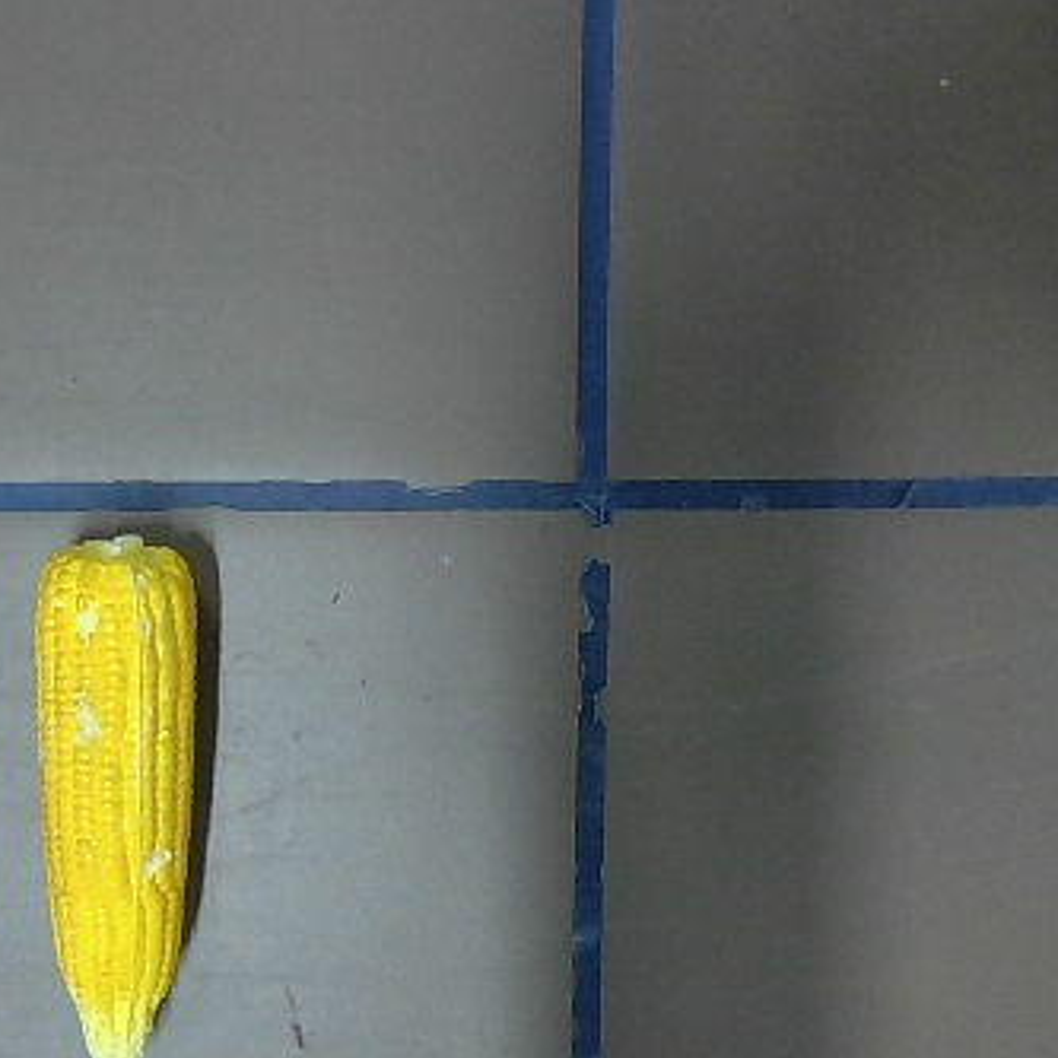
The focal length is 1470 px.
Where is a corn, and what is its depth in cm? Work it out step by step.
Position in the image: (122, 799)
Edge pixels: (42, 807), (195, 807)
Apparent size = 195 - 42 = 153 px
Physical size ≈ 5.0 cm
Depth = focal length × physical size / apparent size = 1470 × 5.0 / 153 = 48.0 cm
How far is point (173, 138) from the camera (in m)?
0.485
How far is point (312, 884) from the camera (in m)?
0.527
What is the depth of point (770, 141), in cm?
47.8
